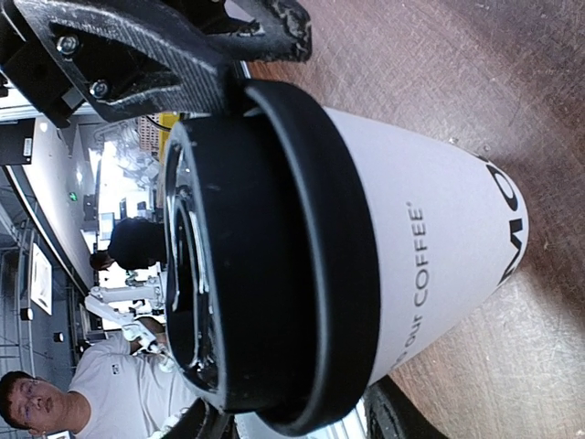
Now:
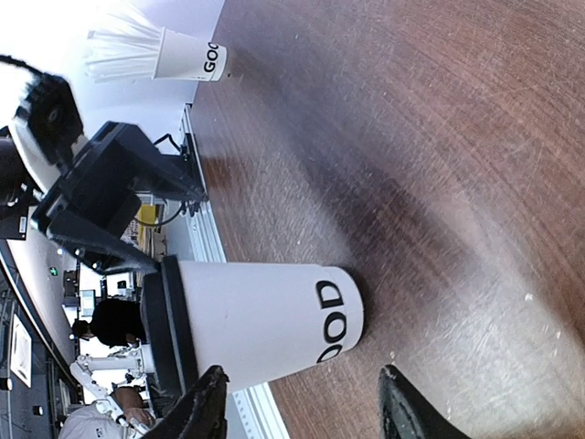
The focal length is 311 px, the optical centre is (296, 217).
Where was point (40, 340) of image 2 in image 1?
[60, 266]
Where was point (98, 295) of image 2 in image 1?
[117, 218]
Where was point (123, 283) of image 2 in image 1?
[143, 204]
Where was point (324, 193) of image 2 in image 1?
[519, 59]
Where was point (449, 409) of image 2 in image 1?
out of view
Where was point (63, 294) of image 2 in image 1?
[83, 219]
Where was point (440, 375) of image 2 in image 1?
out of view
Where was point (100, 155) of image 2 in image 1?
out of view
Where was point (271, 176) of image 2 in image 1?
[387, 40]
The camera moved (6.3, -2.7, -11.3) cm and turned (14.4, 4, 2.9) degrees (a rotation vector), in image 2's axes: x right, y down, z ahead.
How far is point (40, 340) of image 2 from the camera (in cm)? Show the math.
Same point in image 1: (60, 266)
Lens distortion: too large to triangulate
Depth: about 322.2 cm
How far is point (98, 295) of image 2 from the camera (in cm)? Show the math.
Same point in image 1: (117, 218)
Lens distortion: too large to triangulate
Depth: about 309.4 cm
